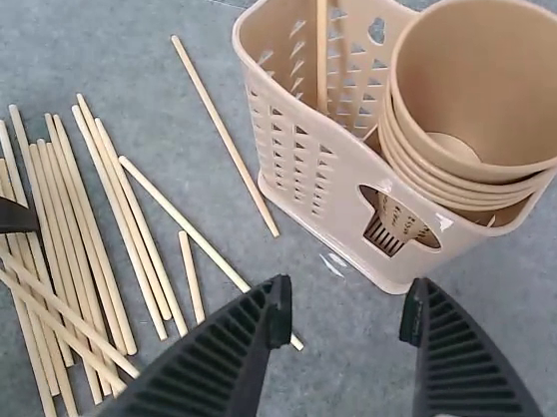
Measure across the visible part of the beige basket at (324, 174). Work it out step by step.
Real size ≈ 14.8 cm
Edge pixels: (261, 0), (456, 255)
Apparent size = √((456 − 261)² + (255 − 0)²) = 321 px
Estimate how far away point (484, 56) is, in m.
0.188
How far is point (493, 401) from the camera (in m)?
0.084
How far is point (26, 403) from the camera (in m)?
0.285
